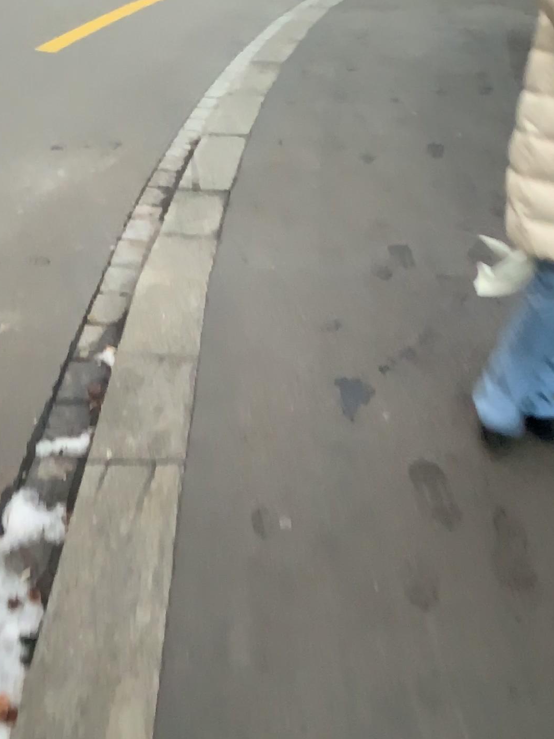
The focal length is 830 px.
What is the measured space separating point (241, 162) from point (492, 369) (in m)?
2.38

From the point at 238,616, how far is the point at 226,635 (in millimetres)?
51

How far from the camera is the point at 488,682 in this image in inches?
60.2

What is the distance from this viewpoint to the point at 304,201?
3587mm

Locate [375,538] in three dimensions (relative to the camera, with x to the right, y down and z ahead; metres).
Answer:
(0.22, 0.37, 1.83)

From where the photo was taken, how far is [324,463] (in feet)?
6.67

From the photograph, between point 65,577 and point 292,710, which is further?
point 65,577

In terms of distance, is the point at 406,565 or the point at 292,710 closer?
the point at 292,710

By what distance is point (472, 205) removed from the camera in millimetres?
3600

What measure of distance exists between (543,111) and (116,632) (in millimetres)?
1335

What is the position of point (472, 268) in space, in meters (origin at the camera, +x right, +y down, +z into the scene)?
(0.71, -0.37, 3.00)

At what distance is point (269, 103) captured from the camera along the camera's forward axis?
4933mm

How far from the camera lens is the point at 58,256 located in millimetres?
3157

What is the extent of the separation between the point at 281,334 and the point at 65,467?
786mm

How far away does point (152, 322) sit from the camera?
261 cm

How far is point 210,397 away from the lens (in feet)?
7.42

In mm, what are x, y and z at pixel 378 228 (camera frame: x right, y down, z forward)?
(413, -569, 3340)

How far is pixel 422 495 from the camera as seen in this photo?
196 cm

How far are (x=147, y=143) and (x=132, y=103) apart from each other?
2.25 ft

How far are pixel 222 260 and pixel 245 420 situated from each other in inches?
40.7
